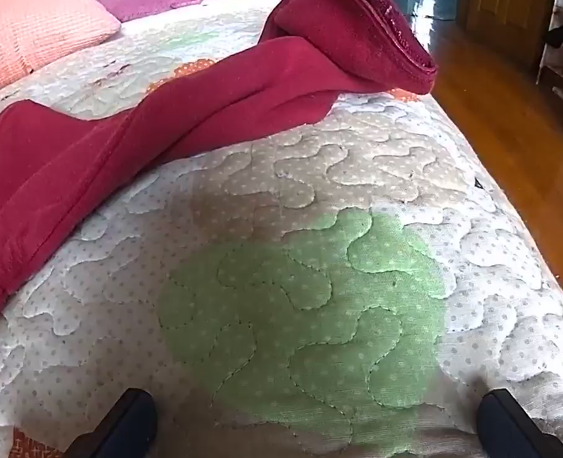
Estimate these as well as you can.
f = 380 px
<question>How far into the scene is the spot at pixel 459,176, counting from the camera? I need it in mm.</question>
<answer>167 mm</answer>
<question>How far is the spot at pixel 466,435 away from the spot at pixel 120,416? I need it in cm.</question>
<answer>9.5 cm</answer>
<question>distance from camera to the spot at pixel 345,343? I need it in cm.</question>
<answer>11.4 cm</answer>
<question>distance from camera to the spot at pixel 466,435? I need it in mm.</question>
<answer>87 mm</answer>
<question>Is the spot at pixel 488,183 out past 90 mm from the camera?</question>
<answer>yes</answer>
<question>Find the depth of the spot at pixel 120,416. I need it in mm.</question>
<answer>84 mm</answer>
